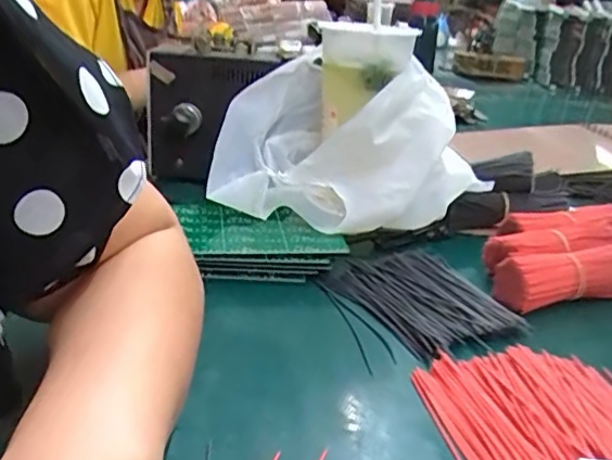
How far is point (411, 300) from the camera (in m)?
0.441
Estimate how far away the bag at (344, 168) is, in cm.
52.7
